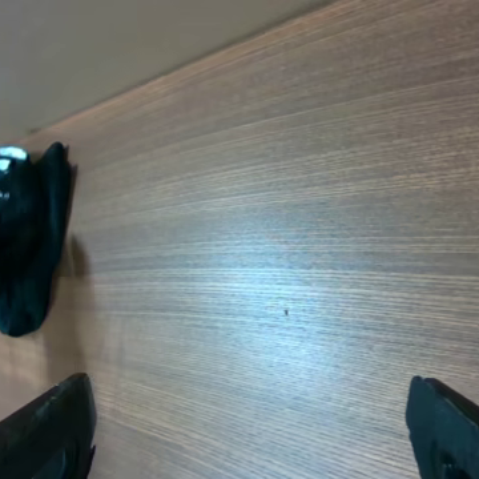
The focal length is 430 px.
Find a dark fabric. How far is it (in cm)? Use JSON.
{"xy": [12, 218], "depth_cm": 55.1}
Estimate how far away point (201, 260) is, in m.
0.394
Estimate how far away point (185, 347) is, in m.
0.380
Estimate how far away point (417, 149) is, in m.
0.290
